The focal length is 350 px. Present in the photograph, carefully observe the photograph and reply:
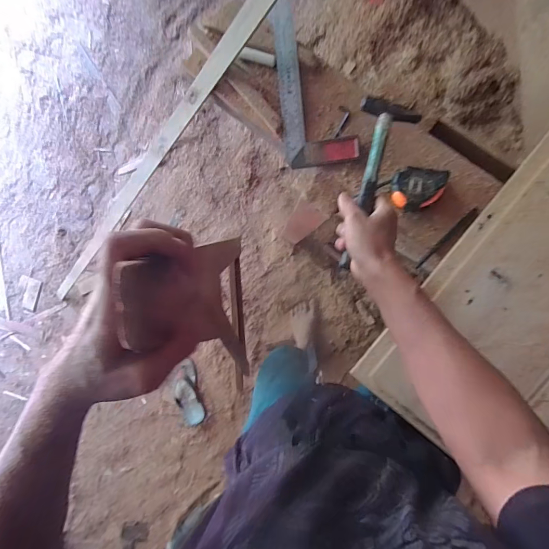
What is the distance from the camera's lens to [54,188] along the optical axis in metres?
1.376

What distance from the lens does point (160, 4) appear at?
4.225ft

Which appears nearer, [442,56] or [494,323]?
[494,323]

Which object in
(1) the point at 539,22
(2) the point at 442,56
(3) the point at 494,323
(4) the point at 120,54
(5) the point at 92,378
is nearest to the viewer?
(5) the point at 92,378

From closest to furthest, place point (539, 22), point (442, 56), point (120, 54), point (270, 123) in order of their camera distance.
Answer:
point (270, 123) → point (539, 22) → point (442, 56) → point (120, 54)

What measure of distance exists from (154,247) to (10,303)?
1.530m

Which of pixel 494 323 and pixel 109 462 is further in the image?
pixel 109 462

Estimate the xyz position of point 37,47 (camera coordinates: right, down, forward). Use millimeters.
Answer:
(-889, -852, 1316)

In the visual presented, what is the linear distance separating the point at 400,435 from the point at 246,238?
0.958 m

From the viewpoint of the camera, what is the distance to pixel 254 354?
131.3cm

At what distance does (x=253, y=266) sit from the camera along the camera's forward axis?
4.276 feet

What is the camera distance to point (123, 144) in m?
1.349

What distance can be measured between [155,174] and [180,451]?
1.038 m

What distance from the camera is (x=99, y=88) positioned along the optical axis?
1318mm

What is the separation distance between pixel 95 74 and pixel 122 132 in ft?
0.721

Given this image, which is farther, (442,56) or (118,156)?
(118,156)

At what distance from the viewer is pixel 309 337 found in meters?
1.249

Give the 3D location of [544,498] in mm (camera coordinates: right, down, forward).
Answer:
(198, 165, 258)

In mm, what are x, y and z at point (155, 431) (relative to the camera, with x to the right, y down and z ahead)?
(-446, 590, 1316)

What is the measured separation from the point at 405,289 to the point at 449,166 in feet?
0.958

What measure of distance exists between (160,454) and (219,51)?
1.312m

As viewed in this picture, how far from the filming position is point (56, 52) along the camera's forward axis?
4.303 feet

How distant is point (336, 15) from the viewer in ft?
3.640
